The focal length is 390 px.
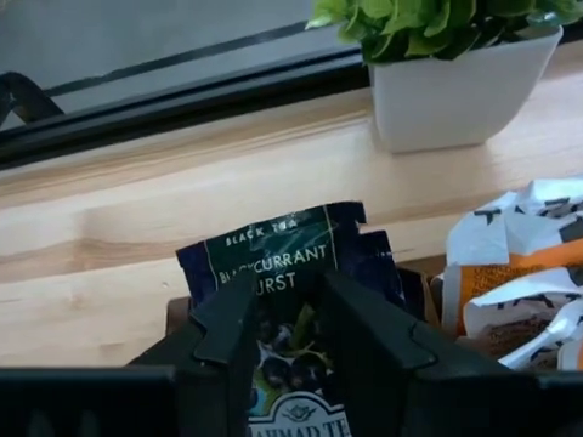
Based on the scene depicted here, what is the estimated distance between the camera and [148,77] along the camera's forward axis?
1.44 m

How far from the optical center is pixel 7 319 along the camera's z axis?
0.20m

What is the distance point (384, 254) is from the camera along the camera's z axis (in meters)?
0.10

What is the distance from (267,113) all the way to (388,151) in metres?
0.08

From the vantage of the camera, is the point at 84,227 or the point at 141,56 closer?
the point at 84,227

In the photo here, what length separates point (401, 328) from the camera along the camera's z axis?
0.07 m

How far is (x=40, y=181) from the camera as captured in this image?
0.26 m

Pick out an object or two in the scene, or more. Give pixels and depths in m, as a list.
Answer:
- dark blackcurrant tea sachet [281, 262]: 0.104 m

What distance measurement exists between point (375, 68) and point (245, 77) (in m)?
0.11

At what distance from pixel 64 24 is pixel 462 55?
2.15 m

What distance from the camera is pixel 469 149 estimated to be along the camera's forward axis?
214mm

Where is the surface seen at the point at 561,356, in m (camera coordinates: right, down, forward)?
(0.060, 0.031, 0.091)

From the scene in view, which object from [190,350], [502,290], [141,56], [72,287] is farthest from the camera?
[141,56]

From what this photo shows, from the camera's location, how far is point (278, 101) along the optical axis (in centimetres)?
25.2

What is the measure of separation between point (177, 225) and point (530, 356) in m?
0.18

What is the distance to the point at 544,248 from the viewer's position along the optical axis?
0.10 m

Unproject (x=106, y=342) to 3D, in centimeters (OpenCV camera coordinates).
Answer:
(-9.3, 6.3, 18.9)

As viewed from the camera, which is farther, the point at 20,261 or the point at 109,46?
the point at 109,46
